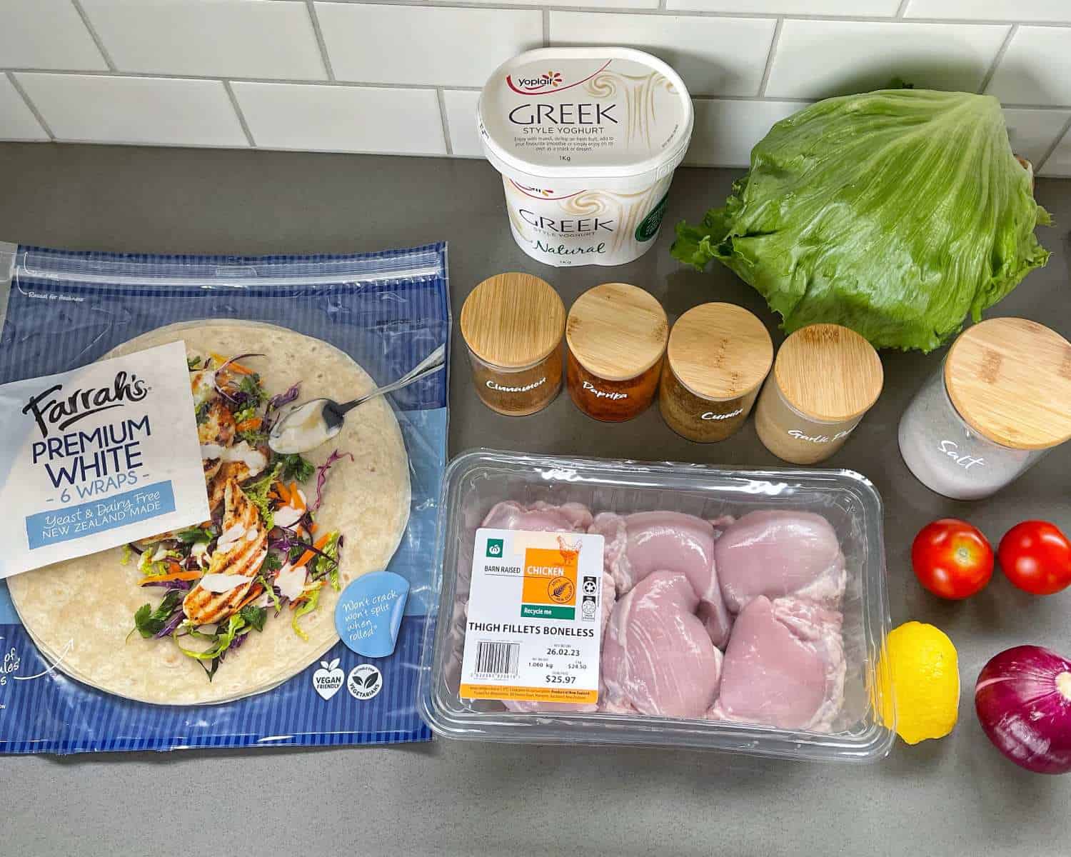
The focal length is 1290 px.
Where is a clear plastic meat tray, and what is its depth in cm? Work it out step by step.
Pixel: (685, 498)
Edges: (435, 578), (888, 617)
Span in pixels = √((888 − 435)² + (617 − 578)²) = 455 px
Physical span ≈ 26.0 cm
Depth = focal length × physical span / span in pixels = 1290 × 26.0 / 455 = 73.7 cm
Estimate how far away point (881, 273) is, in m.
0.735
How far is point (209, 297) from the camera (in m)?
0.848
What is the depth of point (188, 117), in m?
0.878
